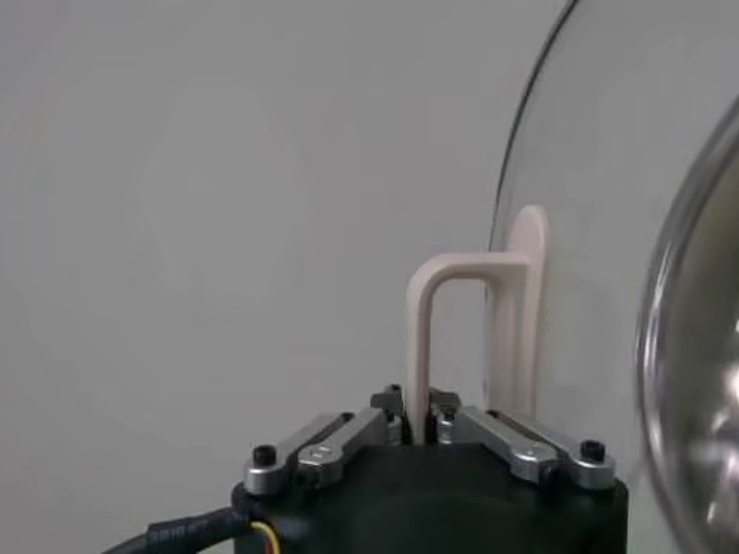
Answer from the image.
Does the gap between the lens and the surface at <316, 264> exceed 40 centimeters?
[A] No
[B] Yes
Answer:
[B]
The surface at <167, 119> is how far from the surface at <316, 264>?
[A] 11.0 centimeters
[B] 2.8 centimeters
[C] 21.5 centimeters
[D] 5.6 centimeters
Answer:
[C]
How far into the scene is the surface at <461, 42>, counting from the camera?
[A] 79.6 centimeters
[B] 48.8 centimeters
Answer:
[B]
